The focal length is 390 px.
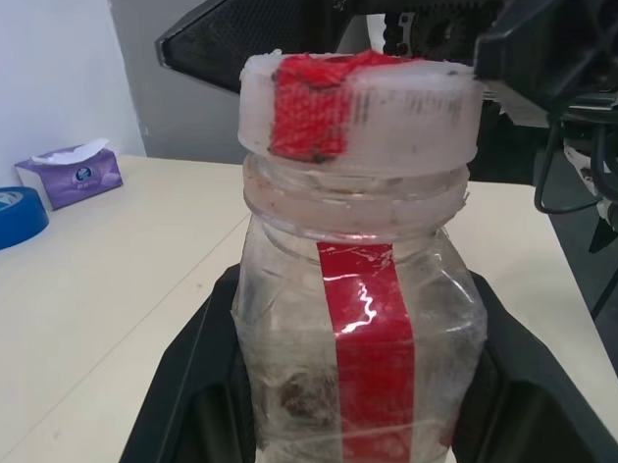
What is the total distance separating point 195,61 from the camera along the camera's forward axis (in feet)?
0.282

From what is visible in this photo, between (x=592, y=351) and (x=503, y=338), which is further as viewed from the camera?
(x=592, y=351)

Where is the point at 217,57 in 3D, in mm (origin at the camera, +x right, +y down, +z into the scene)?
(-21, -40, 89)

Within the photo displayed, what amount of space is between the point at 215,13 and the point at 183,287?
1.113 ft

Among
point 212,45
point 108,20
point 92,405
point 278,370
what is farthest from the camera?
point 108,20

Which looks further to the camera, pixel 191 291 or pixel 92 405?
pixel 191 291

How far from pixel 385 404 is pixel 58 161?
2.123ft

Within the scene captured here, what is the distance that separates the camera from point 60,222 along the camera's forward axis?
541 mm

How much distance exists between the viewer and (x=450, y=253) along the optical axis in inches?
2.60

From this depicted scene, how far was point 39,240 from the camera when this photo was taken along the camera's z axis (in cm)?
49.7

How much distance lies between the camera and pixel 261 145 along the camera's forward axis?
61mm

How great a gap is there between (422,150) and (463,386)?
3.9 centimetres

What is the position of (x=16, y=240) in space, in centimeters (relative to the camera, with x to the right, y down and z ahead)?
(-37.4, 1.2, 49.0)

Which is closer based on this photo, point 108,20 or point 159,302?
point 159,302

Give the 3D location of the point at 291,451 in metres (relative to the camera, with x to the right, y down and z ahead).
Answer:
(-0.003, 0.038, 0.066)

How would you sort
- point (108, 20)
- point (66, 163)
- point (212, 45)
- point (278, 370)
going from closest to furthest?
1. point (278, 370)
2. point (212, 45)
3. point (66, 163)
4. point (108, 20)

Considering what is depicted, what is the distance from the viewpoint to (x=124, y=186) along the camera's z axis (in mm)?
643

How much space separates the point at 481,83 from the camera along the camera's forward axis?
2.35 inches

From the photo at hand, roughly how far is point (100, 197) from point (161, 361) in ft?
2.071

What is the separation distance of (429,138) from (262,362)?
0.140ft

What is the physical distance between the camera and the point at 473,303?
6.2 cm

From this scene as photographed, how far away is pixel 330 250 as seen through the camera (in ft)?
0.199

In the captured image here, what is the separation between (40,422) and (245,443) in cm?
28.5
